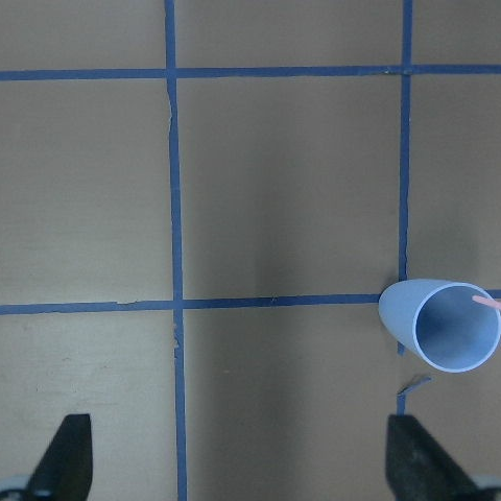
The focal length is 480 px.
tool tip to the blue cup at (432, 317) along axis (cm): 35
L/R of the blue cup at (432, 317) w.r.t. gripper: right
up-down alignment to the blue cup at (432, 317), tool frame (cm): 5 down
